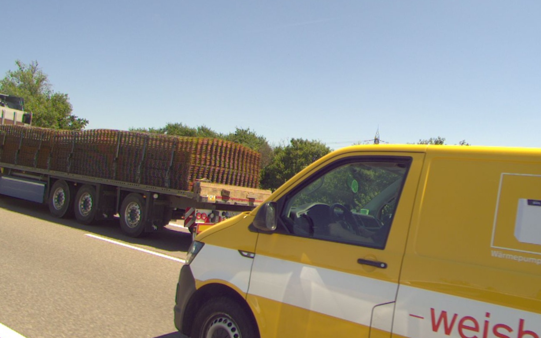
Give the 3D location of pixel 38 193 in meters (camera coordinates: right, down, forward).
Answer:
(-6.56, 0.72, 13.56)

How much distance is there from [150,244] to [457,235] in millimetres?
7799

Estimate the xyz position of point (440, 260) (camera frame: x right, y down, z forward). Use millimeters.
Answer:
(950, 488, 2297)

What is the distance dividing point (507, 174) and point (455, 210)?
5.31 ft

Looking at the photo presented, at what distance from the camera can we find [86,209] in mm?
11962

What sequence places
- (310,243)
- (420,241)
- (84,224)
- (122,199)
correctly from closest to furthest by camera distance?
(420,241), (310,243), (122,199), (84,224)

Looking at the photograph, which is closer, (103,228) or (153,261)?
(153,261)

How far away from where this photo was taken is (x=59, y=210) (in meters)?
15.3

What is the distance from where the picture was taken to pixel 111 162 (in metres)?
11.7

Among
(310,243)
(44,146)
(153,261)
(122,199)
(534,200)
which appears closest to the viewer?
(534,200)

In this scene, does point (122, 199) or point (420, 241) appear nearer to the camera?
point (420, 241)

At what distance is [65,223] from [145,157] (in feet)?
10.2

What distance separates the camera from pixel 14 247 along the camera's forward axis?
8085mm

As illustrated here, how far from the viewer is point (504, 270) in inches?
88.3

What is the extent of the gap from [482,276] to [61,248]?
8024mm

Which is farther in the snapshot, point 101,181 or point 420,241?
point 101,181

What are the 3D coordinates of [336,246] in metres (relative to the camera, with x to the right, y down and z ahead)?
(0.43, 0.49, 2.78)

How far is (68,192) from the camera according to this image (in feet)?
41.5

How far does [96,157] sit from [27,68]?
5602 cm

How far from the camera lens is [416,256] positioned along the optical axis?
236cm

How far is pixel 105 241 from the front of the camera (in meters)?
9.69

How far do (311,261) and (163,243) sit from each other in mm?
7737

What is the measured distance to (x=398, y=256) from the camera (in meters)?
2.45
